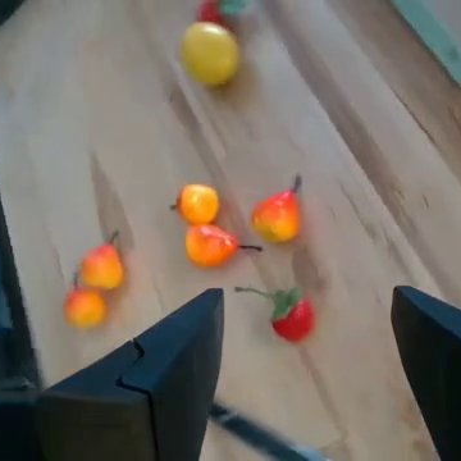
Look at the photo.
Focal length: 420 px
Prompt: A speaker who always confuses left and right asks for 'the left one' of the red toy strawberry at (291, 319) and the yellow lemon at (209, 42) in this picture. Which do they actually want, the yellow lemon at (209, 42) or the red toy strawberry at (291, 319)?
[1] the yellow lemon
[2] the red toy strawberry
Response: 2

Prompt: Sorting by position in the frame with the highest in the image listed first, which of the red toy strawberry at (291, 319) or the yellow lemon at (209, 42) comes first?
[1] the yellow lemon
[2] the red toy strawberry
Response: 1

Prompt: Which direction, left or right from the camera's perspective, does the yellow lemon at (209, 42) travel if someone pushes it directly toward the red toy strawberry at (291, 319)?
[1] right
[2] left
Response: 1

